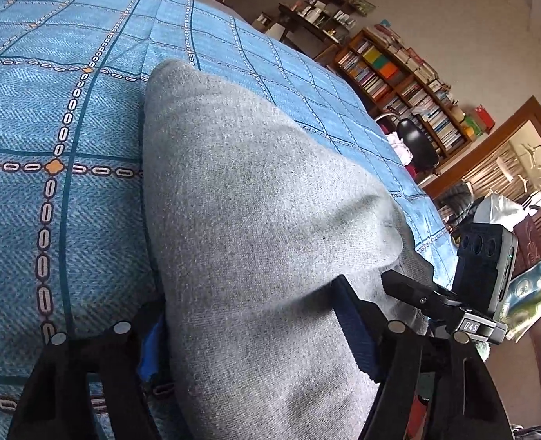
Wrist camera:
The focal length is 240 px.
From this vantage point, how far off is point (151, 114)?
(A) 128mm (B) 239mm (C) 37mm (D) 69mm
A
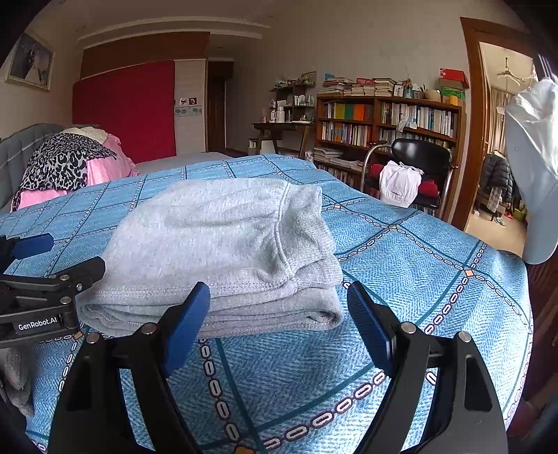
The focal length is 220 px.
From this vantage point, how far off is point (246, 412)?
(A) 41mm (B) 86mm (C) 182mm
B
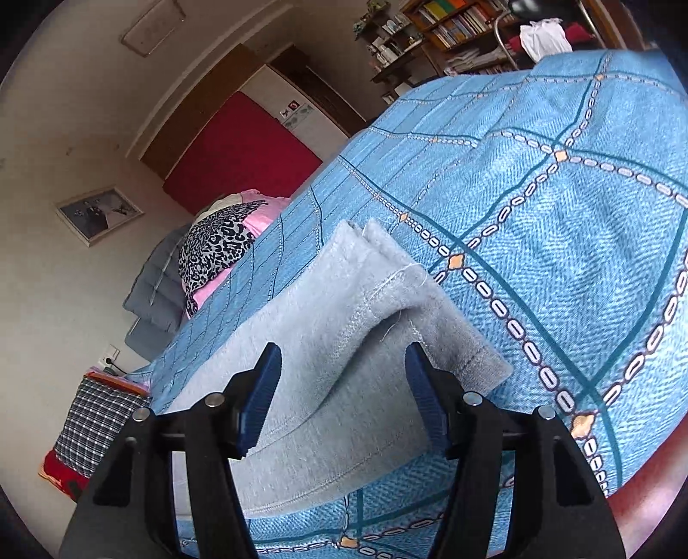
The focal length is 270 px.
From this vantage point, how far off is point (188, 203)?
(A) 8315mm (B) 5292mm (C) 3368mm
C
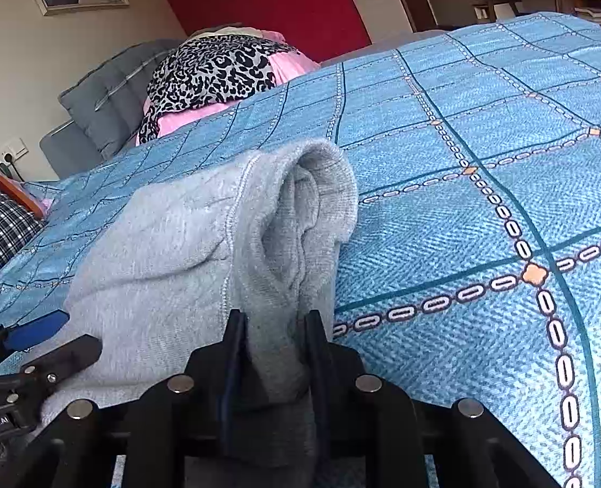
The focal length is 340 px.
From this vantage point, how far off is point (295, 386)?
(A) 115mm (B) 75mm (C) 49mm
A
